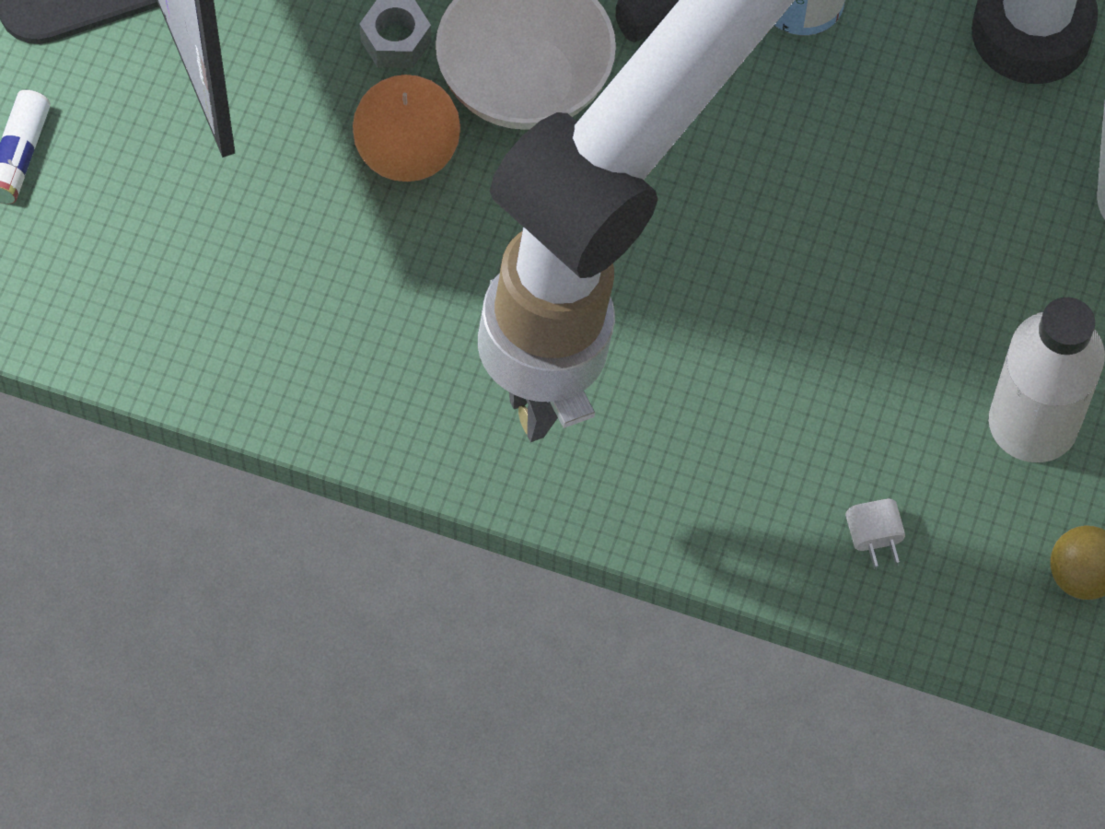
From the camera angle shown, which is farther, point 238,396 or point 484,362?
point 238,396

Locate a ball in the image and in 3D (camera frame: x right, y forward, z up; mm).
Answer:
[1080, 562], at (302, 1897, -84)

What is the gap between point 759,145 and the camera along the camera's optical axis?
2058 mm

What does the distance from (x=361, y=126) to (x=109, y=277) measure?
178 mm

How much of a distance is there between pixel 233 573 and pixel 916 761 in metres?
0.597

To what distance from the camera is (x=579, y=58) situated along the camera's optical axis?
2.071 meters

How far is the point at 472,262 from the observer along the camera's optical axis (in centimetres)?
201.9

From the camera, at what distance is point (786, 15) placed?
2071mm

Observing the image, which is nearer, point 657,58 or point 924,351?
point 657,58

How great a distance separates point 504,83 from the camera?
6.789ft

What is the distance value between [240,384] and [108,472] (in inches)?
35.41

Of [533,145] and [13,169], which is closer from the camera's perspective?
[533,145]

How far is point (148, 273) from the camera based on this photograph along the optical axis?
201.3 cm

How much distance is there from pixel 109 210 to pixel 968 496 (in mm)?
549

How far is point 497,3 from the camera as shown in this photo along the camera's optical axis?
6.799 feet

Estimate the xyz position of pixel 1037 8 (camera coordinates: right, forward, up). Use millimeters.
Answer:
(296, 2027, 248)

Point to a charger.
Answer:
(876, 527)

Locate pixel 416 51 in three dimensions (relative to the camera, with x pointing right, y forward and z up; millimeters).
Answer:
(-85, 2067, 226)

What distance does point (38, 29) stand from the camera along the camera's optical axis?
81.64 inches
